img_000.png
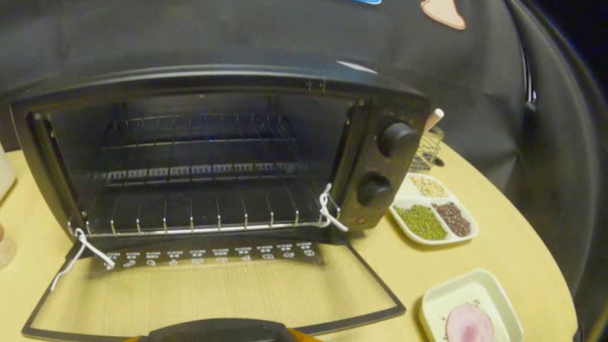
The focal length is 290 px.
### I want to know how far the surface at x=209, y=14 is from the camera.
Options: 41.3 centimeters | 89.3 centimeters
41.3 centimeters

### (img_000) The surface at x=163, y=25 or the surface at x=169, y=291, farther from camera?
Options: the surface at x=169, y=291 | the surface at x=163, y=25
the surface at x=163, y=25

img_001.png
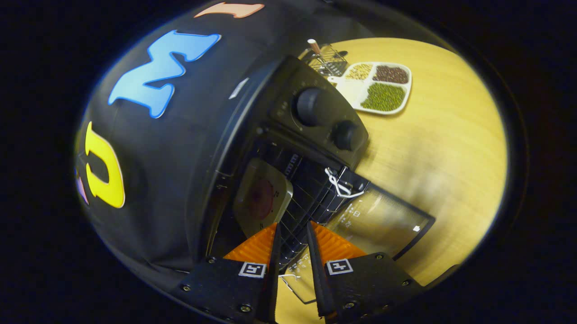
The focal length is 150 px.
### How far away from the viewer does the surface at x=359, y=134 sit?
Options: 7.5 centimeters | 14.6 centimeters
14.6 centimeters

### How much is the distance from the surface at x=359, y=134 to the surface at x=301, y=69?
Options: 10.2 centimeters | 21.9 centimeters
10.2 centimeters

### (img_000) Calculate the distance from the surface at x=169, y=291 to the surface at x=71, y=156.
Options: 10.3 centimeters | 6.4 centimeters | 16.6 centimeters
16.6 centimeters

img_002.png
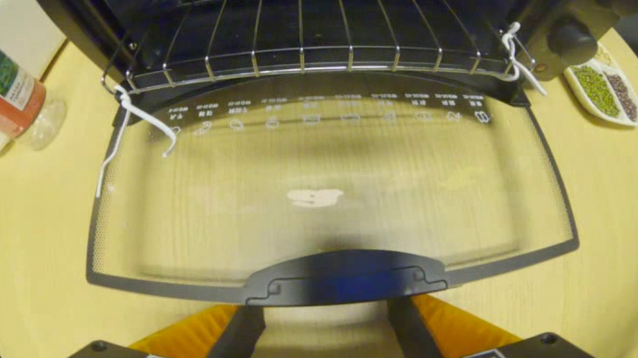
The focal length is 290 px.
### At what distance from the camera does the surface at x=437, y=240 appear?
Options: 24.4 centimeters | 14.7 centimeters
14.7 centimeters

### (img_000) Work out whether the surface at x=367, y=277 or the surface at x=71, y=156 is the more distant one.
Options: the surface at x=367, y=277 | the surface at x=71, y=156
the surface at x=367, y=277

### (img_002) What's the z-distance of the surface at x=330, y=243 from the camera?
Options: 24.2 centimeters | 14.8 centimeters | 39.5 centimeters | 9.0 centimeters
14.8 centimeters

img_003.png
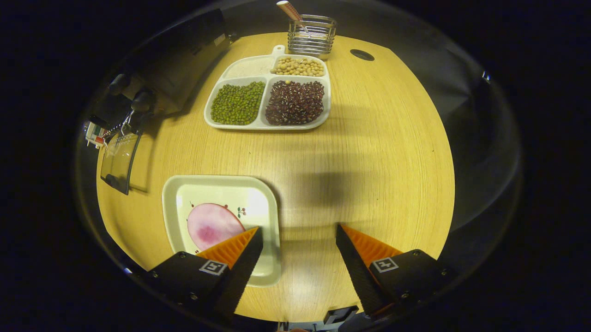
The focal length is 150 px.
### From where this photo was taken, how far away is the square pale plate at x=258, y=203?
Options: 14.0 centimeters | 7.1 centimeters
14.0 centimeters

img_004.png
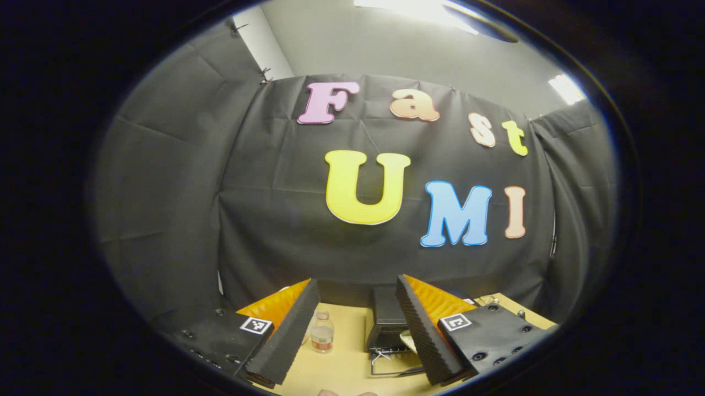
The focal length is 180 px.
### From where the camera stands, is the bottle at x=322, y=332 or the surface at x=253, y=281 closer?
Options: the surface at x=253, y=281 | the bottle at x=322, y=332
the bottle at x=322, y=332

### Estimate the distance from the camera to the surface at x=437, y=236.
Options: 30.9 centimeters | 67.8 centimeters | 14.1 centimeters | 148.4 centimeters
67.8 centimeters

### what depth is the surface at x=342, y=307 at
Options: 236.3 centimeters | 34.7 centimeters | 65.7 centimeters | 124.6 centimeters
65.7 centimeters

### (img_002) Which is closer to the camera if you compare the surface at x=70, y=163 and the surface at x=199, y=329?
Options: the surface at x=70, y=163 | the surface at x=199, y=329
the surface at x=199, y=329

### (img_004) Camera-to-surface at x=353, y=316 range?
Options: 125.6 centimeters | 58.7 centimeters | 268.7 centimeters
58.7 centimeters

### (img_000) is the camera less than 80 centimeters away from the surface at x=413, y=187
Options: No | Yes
Yes

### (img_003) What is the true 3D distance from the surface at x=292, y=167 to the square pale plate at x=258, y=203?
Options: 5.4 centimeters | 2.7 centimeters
5.4 centimeters

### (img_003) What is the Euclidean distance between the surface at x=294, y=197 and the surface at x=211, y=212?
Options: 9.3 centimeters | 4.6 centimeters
9.3 centimeters

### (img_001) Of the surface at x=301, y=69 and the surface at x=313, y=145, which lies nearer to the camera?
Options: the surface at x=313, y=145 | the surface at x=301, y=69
the surface at x=301, y=69

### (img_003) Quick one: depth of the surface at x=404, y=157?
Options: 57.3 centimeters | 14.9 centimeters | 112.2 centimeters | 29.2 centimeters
14.9 centimeters

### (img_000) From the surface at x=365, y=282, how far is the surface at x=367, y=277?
0.6 centimeters

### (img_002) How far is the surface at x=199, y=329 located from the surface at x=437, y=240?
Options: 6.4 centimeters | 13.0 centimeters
13.0 centimeters

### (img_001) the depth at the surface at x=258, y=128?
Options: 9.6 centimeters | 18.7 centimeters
9.6 centimeters

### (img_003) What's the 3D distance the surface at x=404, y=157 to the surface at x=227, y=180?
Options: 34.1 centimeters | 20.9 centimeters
20.9 centimeters

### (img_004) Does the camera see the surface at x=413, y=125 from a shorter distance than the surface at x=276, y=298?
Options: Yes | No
No

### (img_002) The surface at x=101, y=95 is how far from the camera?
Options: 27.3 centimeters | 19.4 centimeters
19.4 centimeters

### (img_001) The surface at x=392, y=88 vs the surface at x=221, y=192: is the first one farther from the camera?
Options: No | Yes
Yes

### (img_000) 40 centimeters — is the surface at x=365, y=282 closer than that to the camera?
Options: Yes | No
Yes

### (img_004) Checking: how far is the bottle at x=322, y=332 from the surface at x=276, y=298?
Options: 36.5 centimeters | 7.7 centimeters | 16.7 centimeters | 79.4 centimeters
36.5 centimeters

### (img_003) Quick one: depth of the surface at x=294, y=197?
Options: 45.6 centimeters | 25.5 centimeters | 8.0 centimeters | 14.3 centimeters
14.3 centimeters

